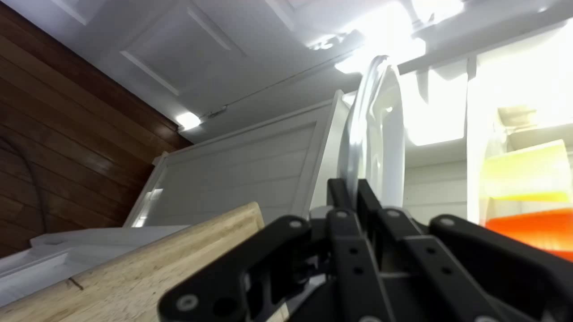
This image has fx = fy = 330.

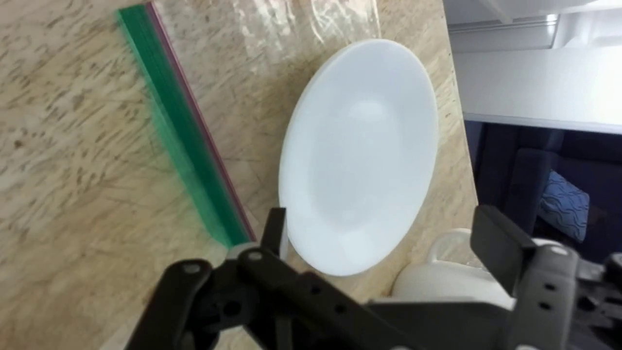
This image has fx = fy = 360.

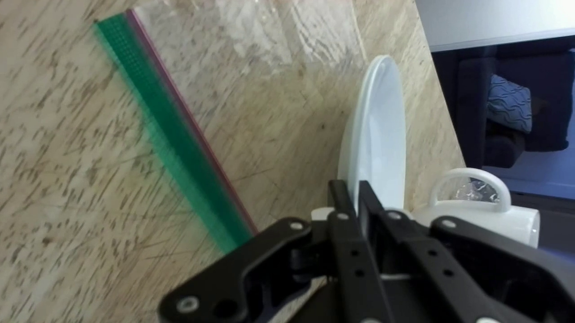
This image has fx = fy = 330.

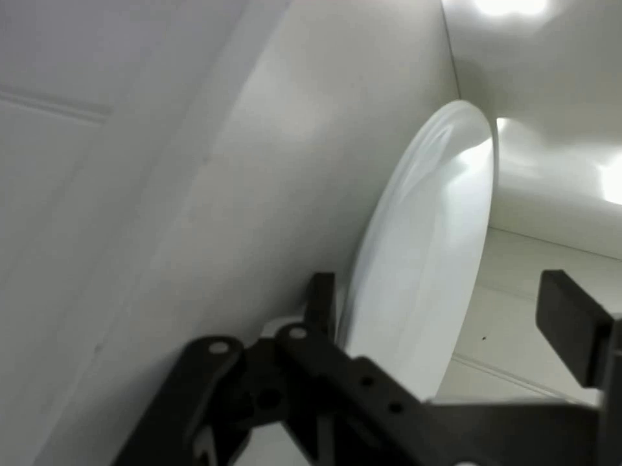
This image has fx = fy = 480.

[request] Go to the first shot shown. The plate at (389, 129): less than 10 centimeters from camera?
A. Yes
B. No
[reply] B
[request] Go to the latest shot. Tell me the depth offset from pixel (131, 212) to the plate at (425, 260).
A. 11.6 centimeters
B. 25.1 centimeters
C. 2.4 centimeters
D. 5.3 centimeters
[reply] A
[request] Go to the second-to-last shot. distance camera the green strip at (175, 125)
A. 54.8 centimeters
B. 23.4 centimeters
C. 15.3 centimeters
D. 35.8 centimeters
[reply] C
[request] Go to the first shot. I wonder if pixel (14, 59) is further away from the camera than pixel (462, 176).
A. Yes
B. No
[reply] A
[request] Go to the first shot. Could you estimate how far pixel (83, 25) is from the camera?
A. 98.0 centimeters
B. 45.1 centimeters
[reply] A
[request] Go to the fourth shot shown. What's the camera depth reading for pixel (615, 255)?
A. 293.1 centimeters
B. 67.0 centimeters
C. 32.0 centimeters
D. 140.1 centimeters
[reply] C
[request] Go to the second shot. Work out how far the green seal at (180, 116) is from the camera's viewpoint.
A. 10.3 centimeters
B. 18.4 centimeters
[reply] B
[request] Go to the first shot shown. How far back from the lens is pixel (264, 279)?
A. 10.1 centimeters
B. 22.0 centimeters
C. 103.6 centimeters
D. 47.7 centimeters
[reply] A
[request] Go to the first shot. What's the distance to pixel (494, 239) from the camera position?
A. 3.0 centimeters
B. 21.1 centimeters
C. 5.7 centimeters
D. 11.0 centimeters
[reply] D
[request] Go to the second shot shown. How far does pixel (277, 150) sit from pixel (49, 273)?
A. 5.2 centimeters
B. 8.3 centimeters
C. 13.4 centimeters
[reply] C
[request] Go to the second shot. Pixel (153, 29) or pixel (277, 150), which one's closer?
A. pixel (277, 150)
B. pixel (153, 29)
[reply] B
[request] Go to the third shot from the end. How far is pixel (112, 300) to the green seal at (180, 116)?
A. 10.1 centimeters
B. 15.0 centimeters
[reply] A
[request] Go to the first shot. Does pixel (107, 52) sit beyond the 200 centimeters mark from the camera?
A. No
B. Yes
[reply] A
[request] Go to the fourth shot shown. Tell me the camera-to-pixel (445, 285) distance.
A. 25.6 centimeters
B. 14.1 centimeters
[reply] A
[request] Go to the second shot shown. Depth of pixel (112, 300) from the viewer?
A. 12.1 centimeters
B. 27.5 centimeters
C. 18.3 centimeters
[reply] C
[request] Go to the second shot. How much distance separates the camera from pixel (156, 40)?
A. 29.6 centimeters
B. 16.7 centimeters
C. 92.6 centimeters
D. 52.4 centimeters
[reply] B
